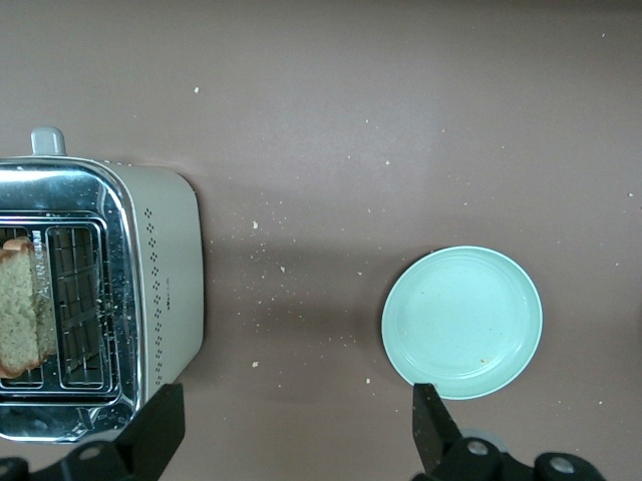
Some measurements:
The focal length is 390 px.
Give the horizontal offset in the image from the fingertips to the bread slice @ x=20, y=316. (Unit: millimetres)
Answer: Something like 230 millimetres to the left.
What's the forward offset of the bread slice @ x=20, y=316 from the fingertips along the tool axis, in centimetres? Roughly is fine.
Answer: Something like 14 centimetres.
